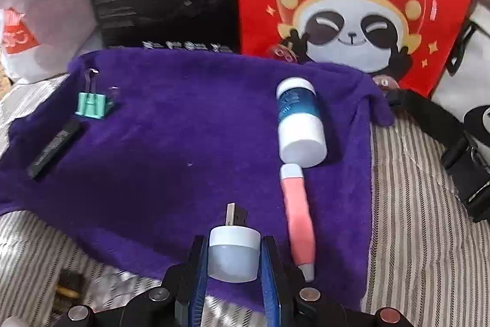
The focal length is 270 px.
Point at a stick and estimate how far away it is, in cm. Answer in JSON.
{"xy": [54, 149], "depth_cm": 22.6}
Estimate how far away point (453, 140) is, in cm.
19.6
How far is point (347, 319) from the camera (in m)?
0.064
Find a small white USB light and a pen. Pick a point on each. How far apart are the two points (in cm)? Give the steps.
Small white USB light: pixel (234, 256), depth: about 10.7 cm
Pen: pixel (299, 217), depth: about 17.4 cm
Offset across the image: about 4.4 cm
Depth offset = 17.4 - 10.7 = 6.7 cm
Distance = sqrt(offset across the image^2 + depth offset^2) = sqrt(4.4^2 + 6.7^2) = 8.0 cm
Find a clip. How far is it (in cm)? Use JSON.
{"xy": [93, 105], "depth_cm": 25.3}
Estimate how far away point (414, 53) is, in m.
0.204
